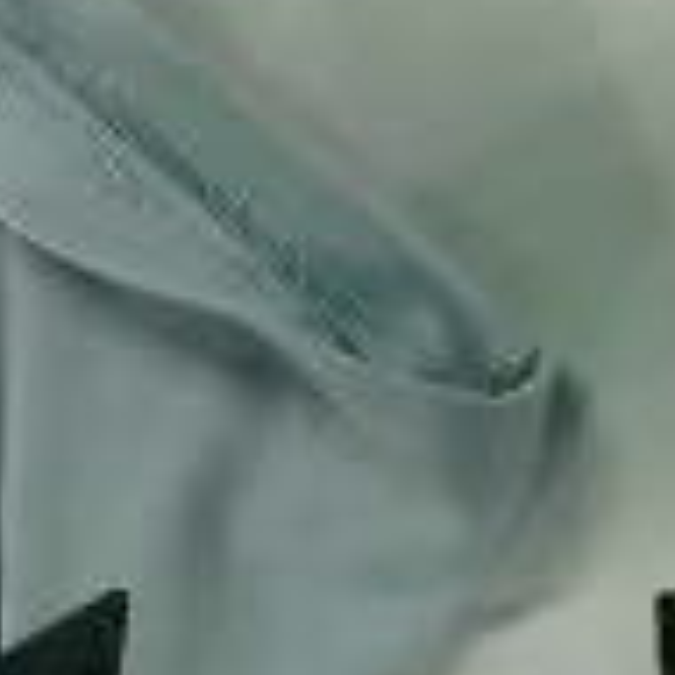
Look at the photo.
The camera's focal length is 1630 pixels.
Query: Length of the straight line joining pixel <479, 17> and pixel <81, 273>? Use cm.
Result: ~8.9 cm
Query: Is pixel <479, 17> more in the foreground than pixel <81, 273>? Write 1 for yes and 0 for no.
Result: 1
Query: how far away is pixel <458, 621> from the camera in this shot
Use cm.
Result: ~25.5 cm
